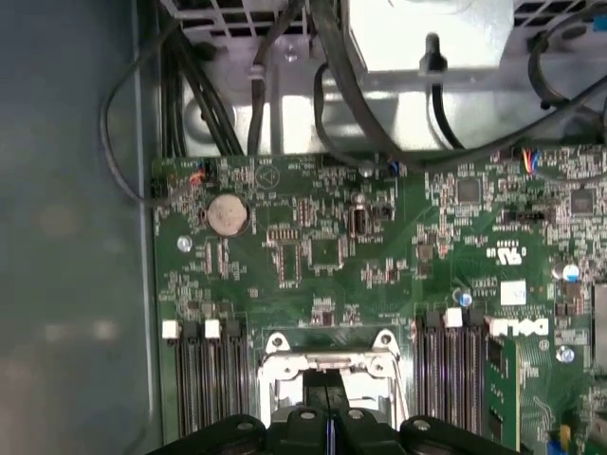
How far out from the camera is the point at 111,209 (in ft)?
0.52

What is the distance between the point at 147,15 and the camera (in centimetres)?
19.0

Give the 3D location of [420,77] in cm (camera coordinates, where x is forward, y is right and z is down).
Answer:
(11.5, 3.7, -4.7)

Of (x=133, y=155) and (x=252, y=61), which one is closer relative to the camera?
(x=133, y=155)

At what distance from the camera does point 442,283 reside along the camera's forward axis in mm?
193

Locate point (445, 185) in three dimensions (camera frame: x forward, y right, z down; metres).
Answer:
(0.191, 0.073, -0.023)

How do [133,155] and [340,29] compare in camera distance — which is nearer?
[340,29]

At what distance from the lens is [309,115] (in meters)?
0.20

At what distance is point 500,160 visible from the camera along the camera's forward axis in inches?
7.49

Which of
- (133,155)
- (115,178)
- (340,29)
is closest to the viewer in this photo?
(340,29)

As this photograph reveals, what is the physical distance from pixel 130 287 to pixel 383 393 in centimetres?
13.4

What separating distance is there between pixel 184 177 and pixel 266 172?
0.04 m

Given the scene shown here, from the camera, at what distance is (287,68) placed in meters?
0.20

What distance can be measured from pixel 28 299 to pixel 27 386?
0.083 feet

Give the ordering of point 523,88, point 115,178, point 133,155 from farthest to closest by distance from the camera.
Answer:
point 523,88, point 133,155, point 115,178

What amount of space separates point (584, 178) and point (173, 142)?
216mm

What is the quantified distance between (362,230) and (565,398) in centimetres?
13.9

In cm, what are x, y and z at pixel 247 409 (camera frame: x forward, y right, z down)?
(19.5, -2.8, 9.2)

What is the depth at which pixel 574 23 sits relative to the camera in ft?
0.58

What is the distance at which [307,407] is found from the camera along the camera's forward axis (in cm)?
11.1

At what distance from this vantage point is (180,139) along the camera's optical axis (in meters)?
0.21

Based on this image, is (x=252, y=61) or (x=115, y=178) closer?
(x=115, y=178)

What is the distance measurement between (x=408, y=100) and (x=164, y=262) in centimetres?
15.6
